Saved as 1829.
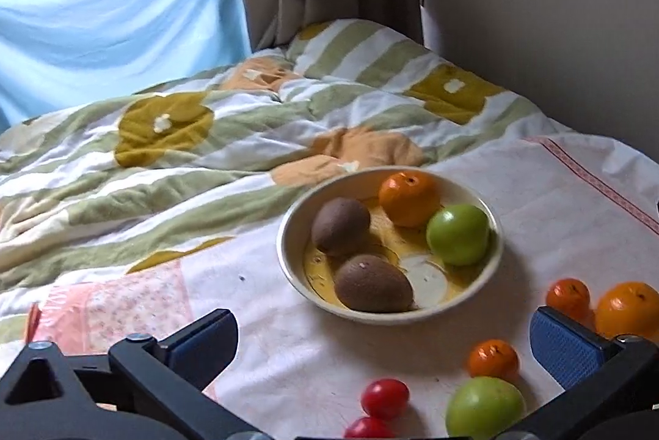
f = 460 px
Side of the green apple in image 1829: right.
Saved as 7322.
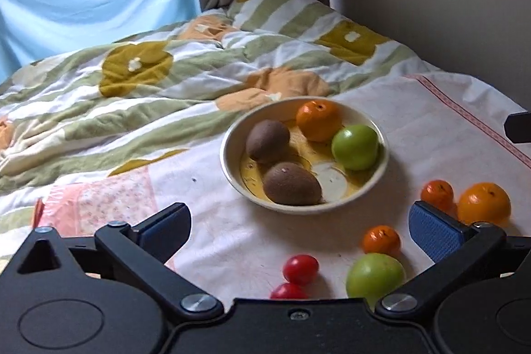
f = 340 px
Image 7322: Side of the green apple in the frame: right.
